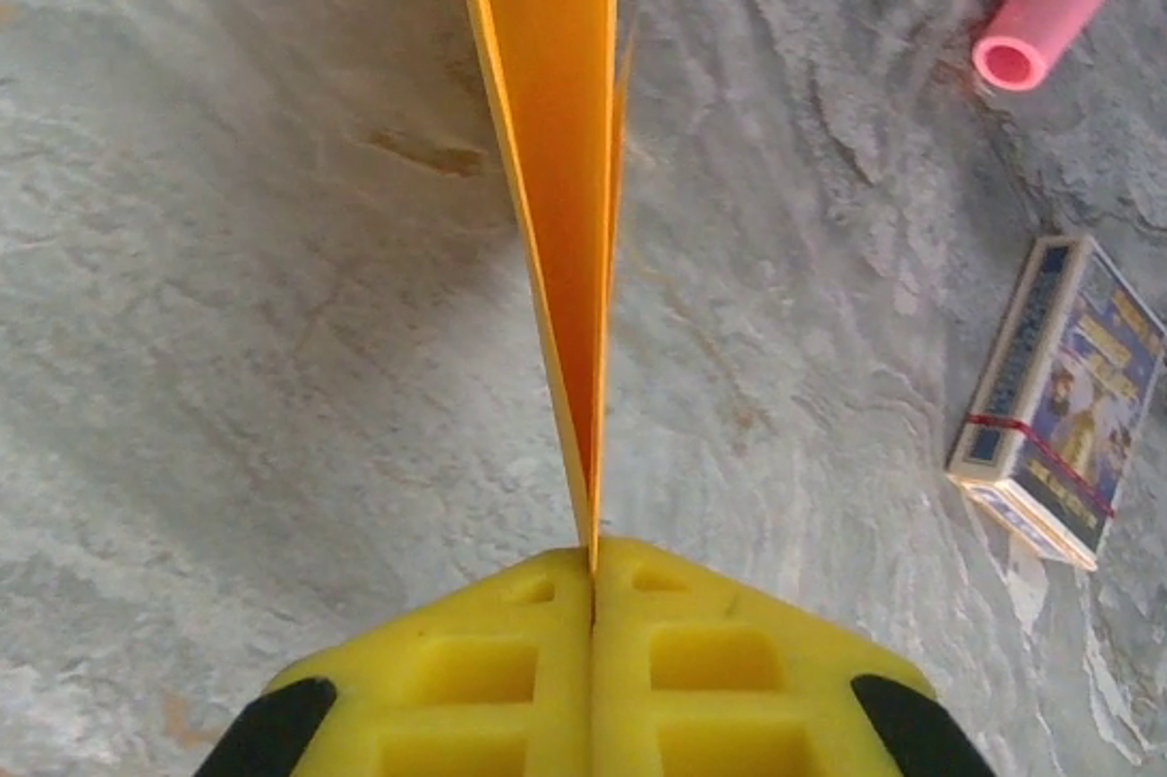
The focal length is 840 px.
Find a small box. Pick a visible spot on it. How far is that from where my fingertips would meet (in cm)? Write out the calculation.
Where the fingertips would meet: pixel (592, 587), depth ≈ 9.3 cm
Small box: pixel (1043, 446), depth ≈ 24.7 cm
Forward = object depth − fingertip depth = 24.7 − 9.3 = 15.4 cm
Right of the fingertips ≈ 13.6 cm
Down from the fingertips ≈ 1.7 cm
Total distance = √(forward² + right² + down²) = √(15.4² + 13.6² + 1.7²) = 20.6 cm
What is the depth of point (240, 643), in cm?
15.3
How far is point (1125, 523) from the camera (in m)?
0.30
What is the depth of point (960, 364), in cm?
25.8
